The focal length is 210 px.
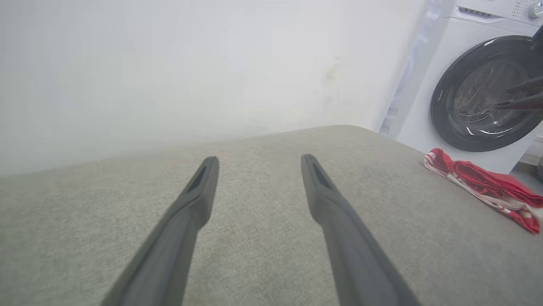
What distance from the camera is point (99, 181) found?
24.3cm

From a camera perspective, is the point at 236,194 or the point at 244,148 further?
the point at 244,148

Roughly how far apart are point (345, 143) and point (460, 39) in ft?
2.83

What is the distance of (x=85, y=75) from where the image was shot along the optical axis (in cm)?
36.5

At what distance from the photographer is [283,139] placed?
0.43 m

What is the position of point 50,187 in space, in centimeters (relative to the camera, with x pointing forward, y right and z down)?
(22.2, -25.1, 4.9)

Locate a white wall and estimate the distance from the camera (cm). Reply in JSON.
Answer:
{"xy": [169, 63], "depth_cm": 43.5}

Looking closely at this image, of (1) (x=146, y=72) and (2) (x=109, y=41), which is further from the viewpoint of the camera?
(1) (x=146, y=72)

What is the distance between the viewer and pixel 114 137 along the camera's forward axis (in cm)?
43.2

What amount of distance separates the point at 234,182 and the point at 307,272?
0.450ft

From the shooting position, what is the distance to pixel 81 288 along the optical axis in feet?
0.44

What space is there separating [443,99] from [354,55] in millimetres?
544

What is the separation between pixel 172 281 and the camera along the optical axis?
6.1 cm

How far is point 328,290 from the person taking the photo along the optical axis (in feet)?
0.53

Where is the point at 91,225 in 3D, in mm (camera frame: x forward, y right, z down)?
(182, -165, 74)

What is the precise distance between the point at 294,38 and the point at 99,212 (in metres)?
0.58

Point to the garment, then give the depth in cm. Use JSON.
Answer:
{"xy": [479, 180], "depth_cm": 34.1}

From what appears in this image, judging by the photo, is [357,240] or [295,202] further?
[295,202]

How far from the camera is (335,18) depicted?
631mm
